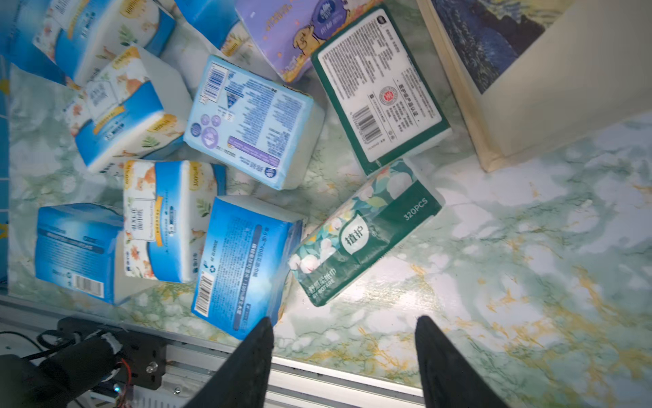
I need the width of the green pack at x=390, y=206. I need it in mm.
53

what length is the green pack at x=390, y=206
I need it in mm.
136

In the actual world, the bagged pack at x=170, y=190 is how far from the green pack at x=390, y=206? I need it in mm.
244

